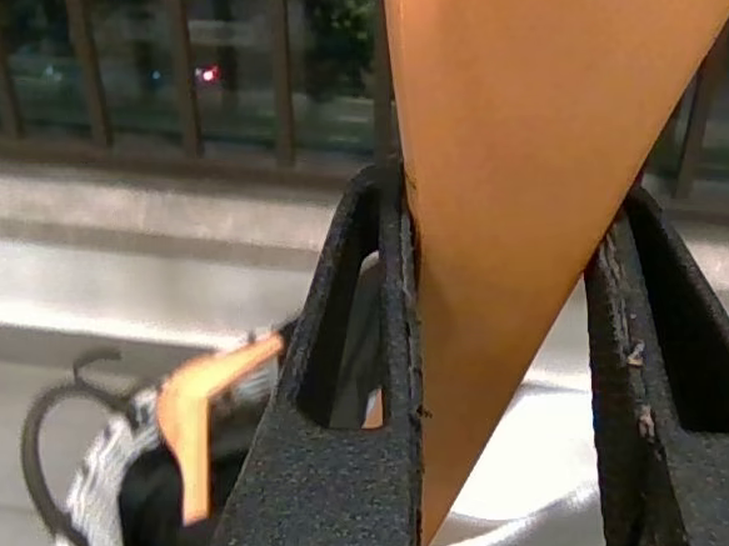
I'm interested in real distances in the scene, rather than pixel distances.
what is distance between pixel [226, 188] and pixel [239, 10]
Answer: Around 234mm
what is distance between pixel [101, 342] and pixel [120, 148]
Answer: Around 286mm
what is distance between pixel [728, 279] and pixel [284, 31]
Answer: Around 610mm
